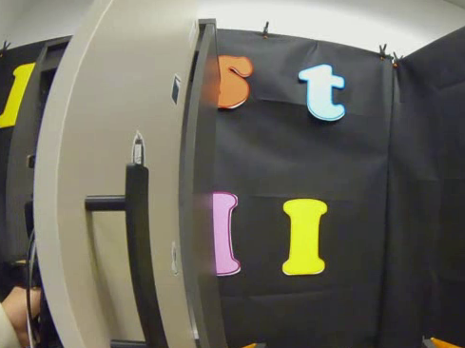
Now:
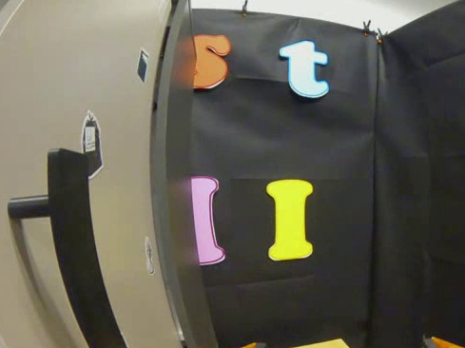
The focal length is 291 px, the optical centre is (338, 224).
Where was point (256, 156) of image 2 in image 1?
[274, 175]
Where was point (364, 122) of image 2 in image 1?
[379, 145]
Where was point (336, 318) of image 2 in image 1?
[344, 332]
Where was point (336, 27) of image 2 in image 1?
[352, 50]
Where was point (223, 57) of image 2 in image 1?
[245, 78]
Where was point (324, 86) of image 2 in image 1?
[341, 109]
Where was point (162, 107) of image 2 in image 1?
[191, 126]
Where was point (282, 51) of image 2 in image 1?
[301, 74]
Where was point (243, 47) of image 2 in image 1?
[265, 69]
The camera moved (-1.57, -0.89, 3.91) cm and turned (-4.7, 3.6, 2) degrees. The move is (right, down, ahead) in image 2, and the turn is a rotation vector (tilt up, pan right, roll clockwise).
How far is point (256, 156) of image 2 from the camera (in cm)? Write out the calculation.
In image 1: (274, 175)
Lens distortion: too large to triangulate
Estimated depth: about 77.0 cm
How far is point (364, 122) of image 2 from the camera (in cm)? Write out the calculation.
In image 1: (379, 145)
Lens distortion: too large to triangulate
Estimated depth: about 85.5 cm
